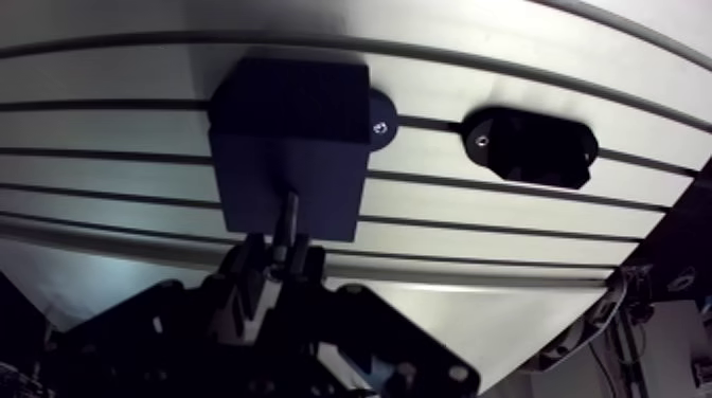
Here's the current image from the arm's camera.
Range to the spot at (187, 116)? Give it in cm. around 25.1 centimeters
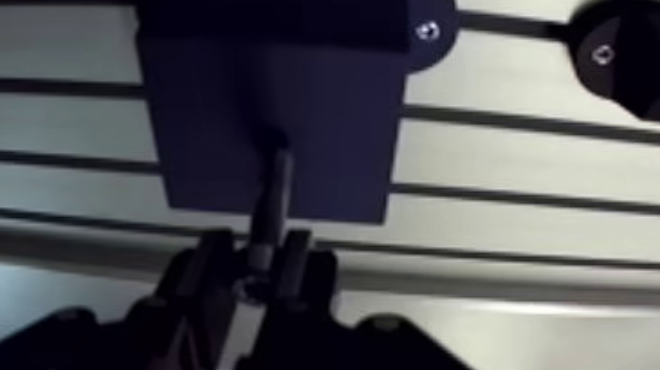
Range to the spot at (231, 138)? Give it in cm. around 20.6 centimeters
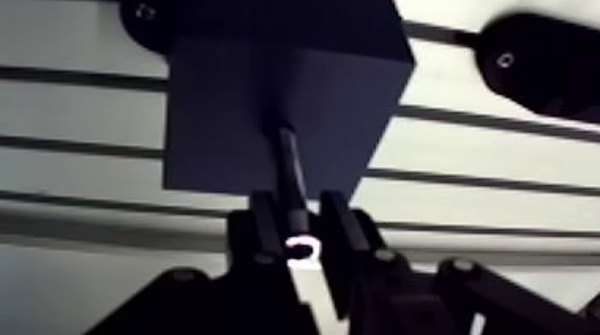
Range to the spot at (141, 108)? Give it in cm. around 28.7 centimeters
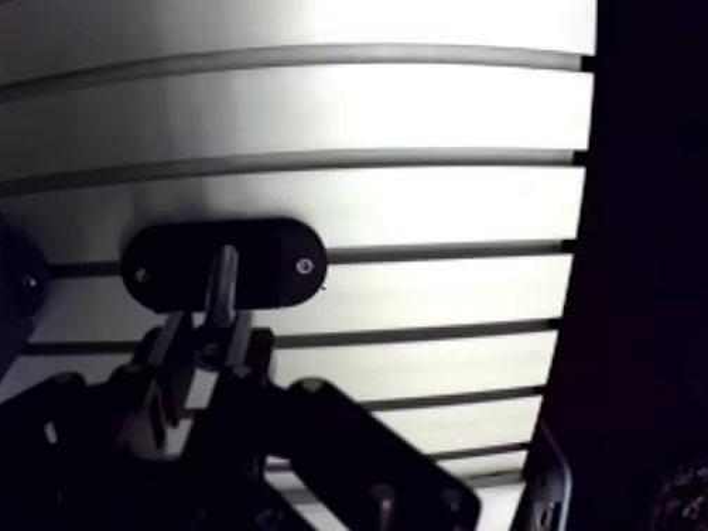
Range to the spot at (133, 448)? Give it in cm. around 11.1 centimeters
